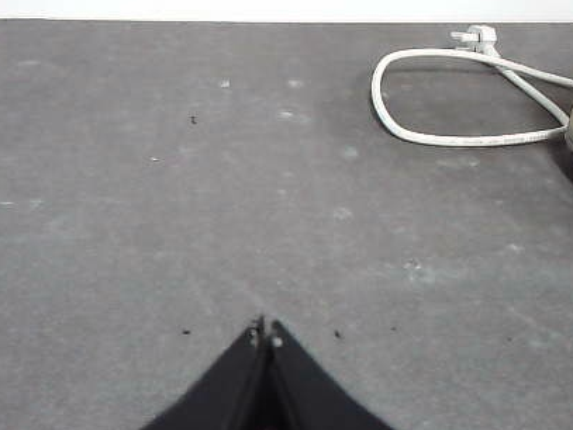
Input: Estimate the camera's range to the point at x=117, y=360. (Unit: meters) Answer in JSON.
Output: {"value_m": 0.288}
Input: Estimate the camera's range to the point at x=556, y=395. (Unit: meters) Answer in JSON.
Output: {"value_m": 0.285}
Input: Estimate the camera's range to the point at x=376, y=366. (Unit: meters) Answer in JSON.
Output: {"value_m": 0.294}
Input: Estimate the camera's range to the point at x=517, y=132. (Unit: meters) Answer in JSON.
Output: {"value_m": 0.517}
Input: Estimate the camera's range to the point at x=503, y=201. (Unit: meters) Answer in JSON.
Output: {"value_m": 0.423}
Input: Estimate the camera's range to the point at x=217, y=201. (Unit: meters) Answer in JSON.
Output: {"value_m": 0.406}
